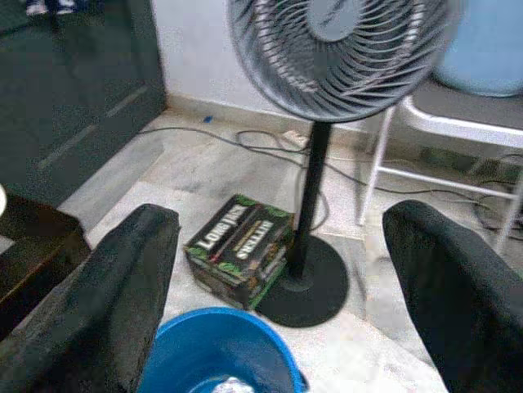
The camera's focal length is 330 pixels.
Input: Could you tell me the width of the dark cardboard box? Report lengths in cm. A rough figure will do. Digits only.
Output: 22
